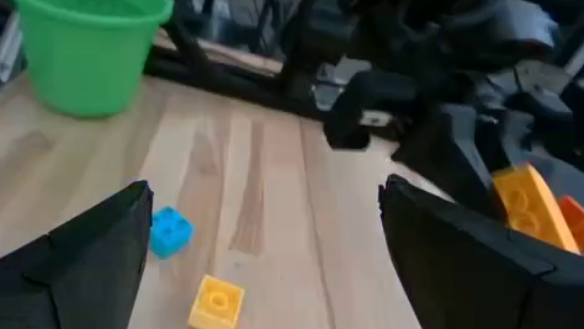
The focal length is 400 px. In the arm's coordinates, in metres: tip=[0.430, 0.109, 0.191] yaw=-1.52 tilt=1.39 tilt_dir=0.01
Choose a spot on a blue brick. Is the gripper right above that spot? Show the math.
Blue brick: at (170, 229)
Where the gripper would land: below the image
Error right in the image: about -0.027 m
Error up in the image: about 0.157 m
Image right, in the arm's axes = (cos(yaw), sin(yaw)) = (cos(-1.52), sin(-1.52)) = (0.051, -0.999)
Image up, in the arm's axes = (-sin(yaw), cos(yaw)) = (0.999, 0.051)
Move = error right * image right + error up * image up = -0.027 * (0.051, -0.999) + 0.157 * (0.999, 0.051) = (0.155, 0.035) m
New position = tip + move = (0.430, 0.109) + (0.155, 0.035) = (0.585, 0.144) m
Distance to move = sqrt(0.155^2 + 0.035^2) = 0.159 m
Lined up (within 0.02 m)? 0.159 >= 0.02, so no
